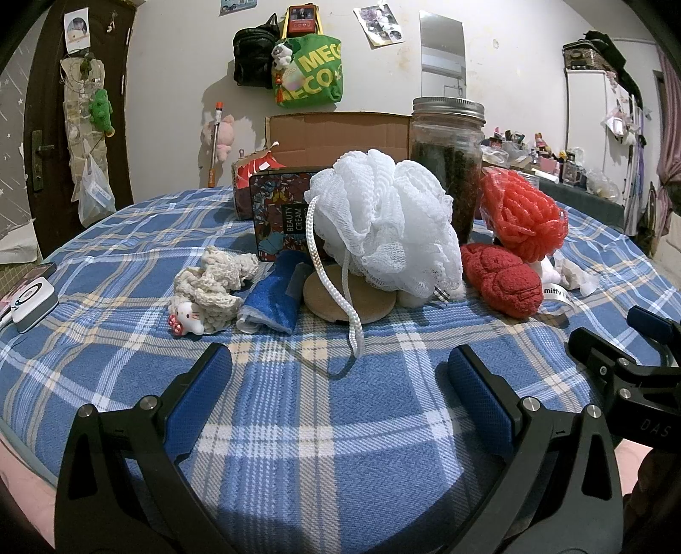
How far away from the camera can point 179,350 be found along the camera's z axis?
0.110 meters

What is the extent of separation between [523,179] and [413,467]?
0.196 m

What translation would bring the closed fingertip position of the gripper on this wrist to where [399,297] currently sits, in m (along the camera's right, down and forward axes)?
(0.035, -0.020, 0.018)

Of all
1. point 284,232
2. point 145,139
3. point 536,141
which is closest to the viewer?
point 284,232

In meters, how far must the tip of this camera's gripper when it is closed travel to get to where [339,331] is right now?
0.005

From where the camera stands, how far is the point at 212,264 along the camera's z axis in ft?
0.429

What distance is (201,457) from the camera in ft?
0.214

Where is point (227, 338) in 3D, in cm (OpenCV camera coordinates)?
(-5.6, 3.4, 12.2)

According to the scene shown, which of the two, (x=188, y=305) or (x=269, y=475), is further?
(x=188, y=305)

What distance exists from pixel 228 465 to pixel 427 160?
20.3 cm

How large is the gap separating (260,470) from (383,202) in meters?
0.113

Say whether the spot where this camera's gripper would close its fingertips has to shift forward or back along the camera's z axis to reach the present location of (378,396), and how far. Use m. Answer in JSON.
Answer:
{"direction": "back", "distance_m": 0.036}

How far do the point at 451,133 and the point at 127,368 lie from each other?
0.239 meters

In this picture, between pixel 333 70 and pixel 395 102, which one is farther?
pixel 395 102

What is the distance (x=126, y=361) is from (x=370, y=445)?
0.124 meters

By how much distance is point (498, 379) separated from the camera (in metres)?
0.074

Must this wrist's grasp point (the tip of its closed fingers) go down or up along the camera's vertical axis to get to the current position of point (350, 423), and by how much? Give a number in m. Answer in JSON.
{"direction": "down", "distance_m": 0.020}

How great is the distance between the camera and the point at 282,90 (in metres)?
0.973

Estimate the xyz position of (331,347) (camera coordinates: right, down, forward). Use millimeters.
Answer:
(-3, 35, 119)

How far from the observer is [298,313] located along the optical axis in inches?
5.62

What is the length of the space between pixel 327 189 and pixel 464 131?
11.4 cm

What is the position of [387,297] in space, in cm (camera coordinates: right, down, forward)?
(2.8, 1.4, 14.5)

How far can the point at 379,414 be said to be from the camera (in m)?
0.087

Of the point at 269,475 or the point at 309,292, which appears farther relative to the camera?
the point at 309,292

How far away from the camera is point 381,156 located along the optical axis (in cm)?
12.5

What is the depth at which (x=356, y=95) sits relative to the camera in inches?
44.88

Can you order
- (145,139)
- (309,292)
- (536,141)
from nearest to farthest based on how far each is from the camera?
(309,292) → (145,139) → (536,141)
